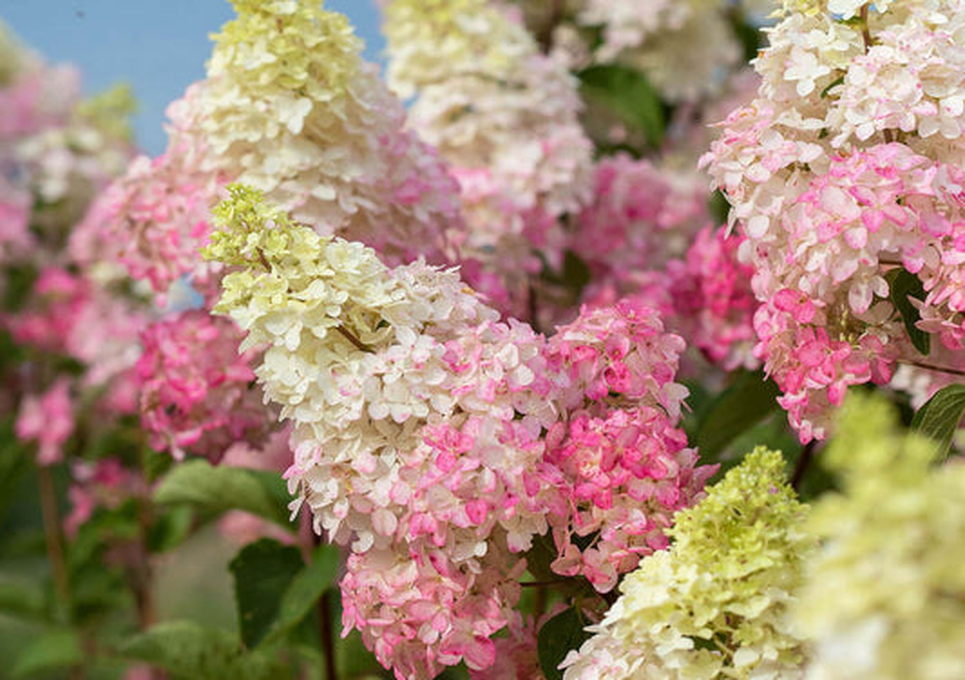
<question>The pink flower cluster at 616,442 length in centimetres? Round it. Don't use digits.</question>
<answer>fourteen centimetres</answer>
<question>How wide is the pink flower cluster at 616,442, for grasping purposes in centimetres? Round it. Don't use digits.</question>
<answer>eight centimetres</answer>
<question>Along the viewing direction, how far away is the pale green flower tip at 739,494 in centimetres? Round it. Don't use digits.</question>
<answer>seventy-seven centimetres</answer>
